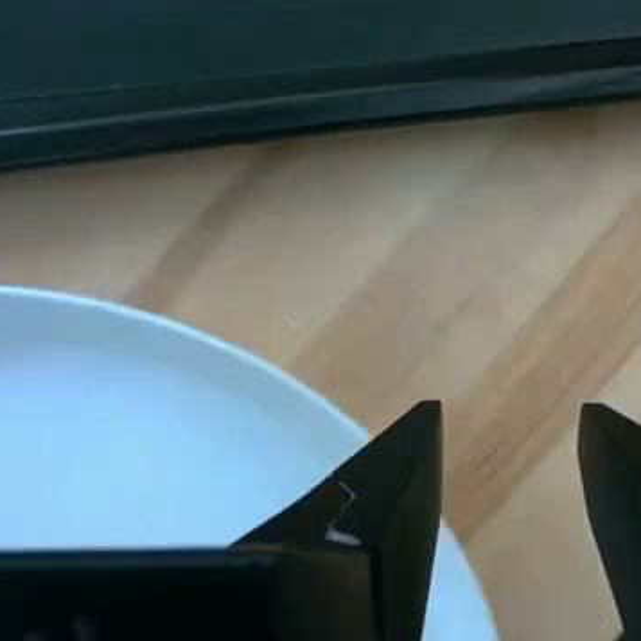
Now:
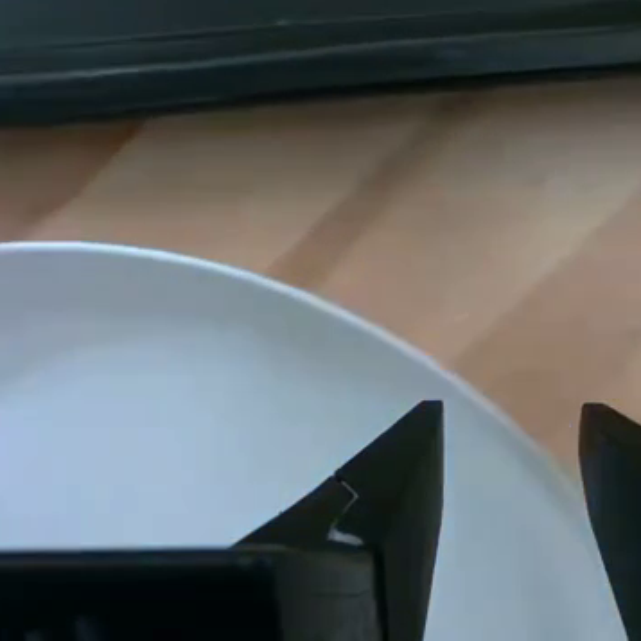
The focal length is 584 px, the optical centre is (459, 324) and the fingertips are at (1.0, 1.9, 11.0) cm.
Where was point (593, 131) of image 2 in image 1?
[388, 166]
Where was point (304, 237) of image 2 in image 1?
[151, 269]
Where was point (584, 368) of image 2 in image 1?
[398, 361]
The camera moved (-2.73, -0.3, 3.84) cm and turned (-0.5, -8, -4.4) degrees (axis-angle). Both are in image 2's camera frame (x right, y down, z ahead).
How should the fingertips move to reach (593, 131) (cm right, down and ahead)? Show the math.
Match in image 1: (388, 166)
Lens distortion: small
Corrected for the turn = (388, 166) rotated by (0.5, 8, 4.4) degrees = (482, 160)
Parallax in x = 482 - 593 = -111 px
Pixels from centre = 482 - 459 = 23 px
Depth = (focal length * move right - pixels from centre * move ahead) / parallax = (584 * (-2.73) - 23 * 3.84) / (-111) = (-1594.32 - 88.32) / (-111) = -1682.64 / (-111) = 15.2 cm
Right of the camera = (x - centre x) * depth / focal length = (593 - 459) * 15.2 / 584 = 3.5 cm
Down from the camera = (y - centre y) * depth / focal length = (131 - 324) * 15.2 / 584 = -5.0 cm
Offset = (right, down, depth) - fingertips = (3.5, -5.0, 15.2) - (1.0, 1.9, 11.0) = (2.5, -6.9, 4.2) cm
Would closing now pinch that exact spot? no
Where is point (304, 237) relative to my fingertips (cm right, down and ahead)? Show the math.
Match in image 1: (151, 269)
Lens distortion: small
Corrected for the turn = (151, 269) rotated by (0.5, 8, 4.4) degrees = (253, 248)
Parallax in x = 253 - 304 = -51 px
Pixels from centre = 253 - 459 = -206 px
Depth = (focal length * move right - pixels from centre * move ahead) / parallax = (584 * (-2.73) - (-206) * 3.84) / (-51) = (-1594.32 - (-791.04)) / (-51) = -803.28 / (-51) = 15.8 cm
Right of the camera = (x - centre x) * depth / focal length = (304 - 459) * 15.8 / 584 = -4.2 cm
Down from the camera = (y - centre y) * depth / focal length = (237 - 324) * 15.8 / 584 = -2.4 cm
Offset = (right, down, depth) - fingertips = (-4.2, -2.4, 15.8) - (1.0, 1.9, 11.0) = (-5.2, -4.3, 4.8) cm
Would closing now pinch that exact spot? no
